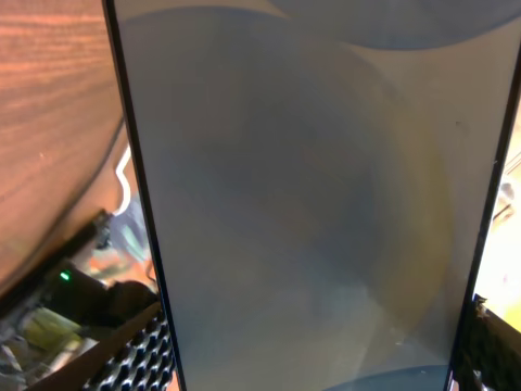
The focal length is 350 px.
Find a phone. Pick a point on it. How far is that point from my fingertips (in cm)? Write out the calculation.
Where the fingertips would meet: at (297, 321), depth ≈ 9.5 cm
Phone: at (319, 110), depth ≈ 6.9 cm
Ahead = object depth - fingertip depth = 6.9 - 9.5 = -2.6 cm
Right of the fingertips ≈ 0.5 cm
Down from the fingertips ≈ -5.0 cm
Total distance = √(ahead² + right² + down²) = √((-2.6)² + 0.5² + (-5.0)²) = 5.7 cm
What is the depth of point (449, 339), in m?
0.088
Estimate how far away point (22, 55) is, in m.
0.234
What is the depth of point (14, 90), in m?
0.247
